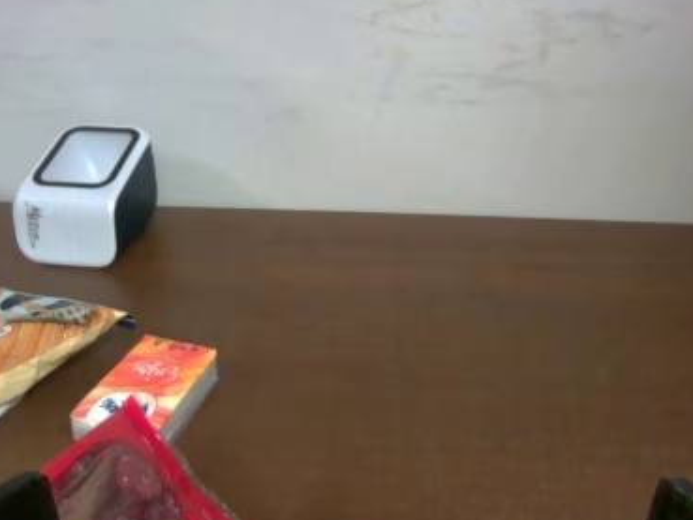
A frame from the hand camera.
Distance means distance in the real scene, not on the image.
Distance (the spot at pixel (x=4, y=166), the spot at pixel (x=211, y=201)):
21.9 centimeters
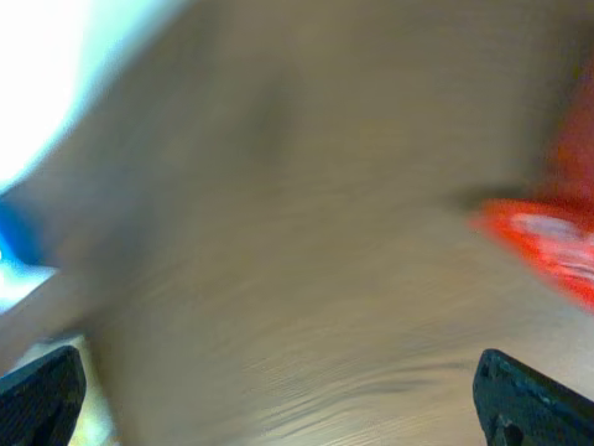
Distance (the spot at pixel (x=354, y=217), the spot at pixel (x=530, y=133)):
12.7 centimeters
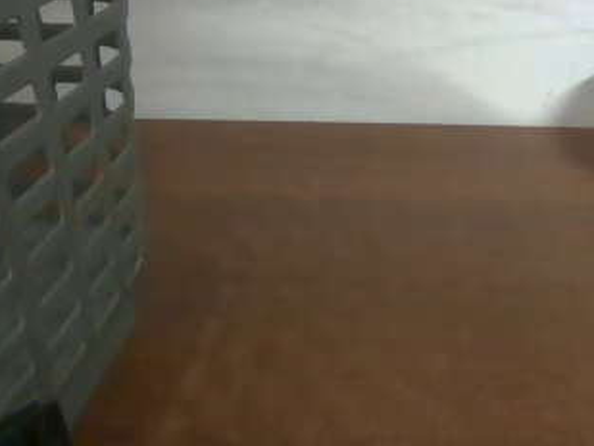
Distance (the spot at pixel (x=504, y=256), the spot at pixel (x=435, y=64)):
24.7 centimeters
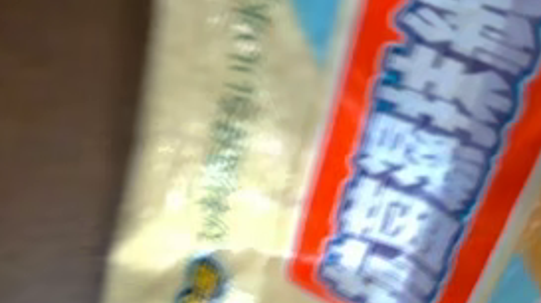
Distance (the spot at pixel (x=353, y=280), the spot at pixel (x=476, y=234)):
3.1 centimeters
